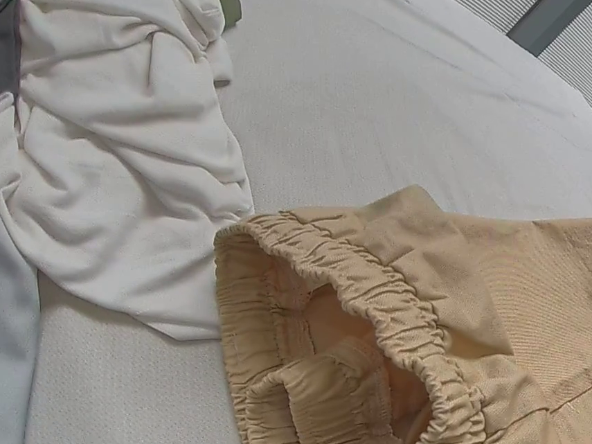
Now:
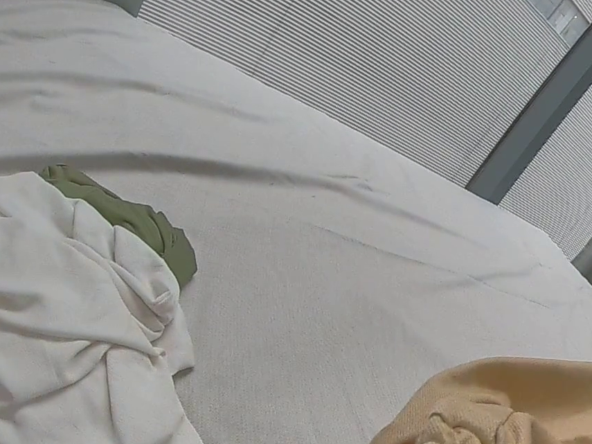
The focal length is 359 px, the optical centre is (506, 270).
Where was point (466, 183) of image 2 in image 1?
[505, 31]
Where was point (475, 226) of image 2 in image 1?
[512, 62]
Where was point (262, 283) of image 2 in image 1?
[302, 40]
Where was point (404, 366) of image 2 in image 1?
[434, 135]
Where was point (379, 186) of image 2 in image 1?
[418, 6]
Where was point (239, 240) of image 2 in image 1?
[282, 7]
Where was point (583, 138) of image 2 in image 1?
out of view
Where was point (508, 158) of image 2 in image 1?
[552, 12]
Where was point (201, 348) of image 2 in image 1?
[240, 71]
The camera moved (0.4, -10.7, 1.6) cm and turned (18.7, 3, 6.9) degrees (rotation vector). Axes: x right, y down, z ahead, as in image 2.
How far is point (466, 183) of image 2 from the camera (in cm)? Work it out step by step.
In image 1: (505, 31)
Lens distortion: too large to triangulate
Depth by eye ≈ 152.7 cm
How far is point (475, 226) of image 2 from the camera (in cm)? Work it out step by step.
In image 1: (512, 62)
Lens distortion: too large to triangulate
Depth by eye ≈ 94.5 cm
